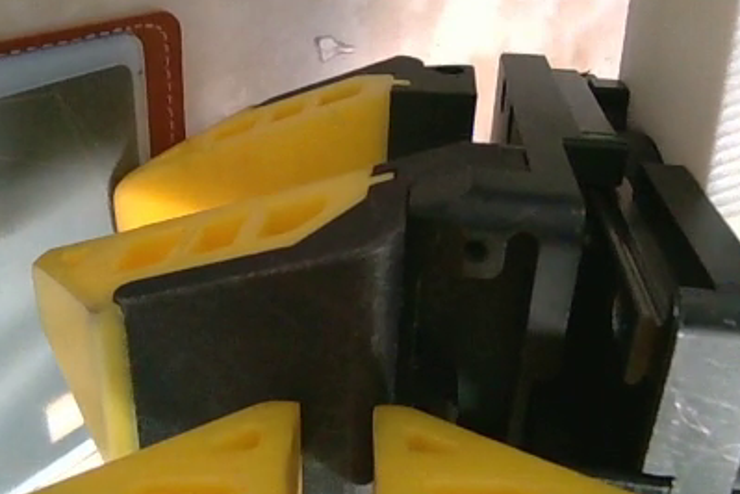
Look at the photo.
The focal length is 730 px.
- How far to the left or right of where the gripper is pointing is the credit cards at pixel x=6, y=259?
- Left by 60 mm.
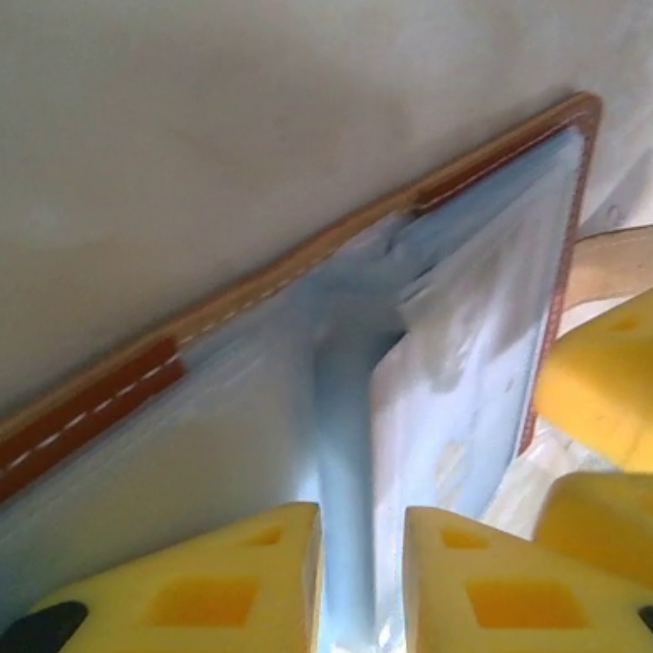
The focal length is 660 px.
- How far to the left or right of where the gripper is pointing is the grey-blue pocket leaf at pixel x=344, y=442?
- Left by 3 mm.
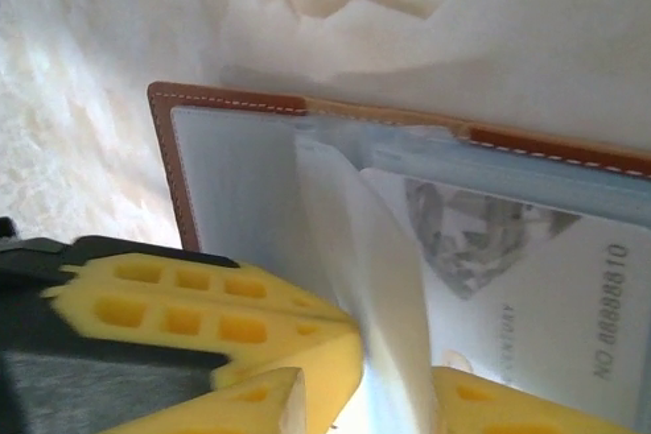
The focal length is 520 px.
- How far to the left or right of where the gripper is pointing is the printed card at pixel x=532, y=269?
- Right by 29 mm.
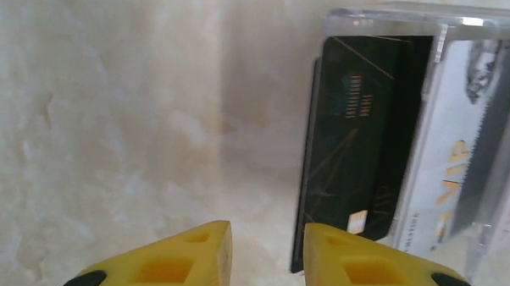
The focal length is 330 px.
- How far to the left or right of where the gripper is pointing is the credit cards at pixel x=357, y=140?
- Right by 31 mm.
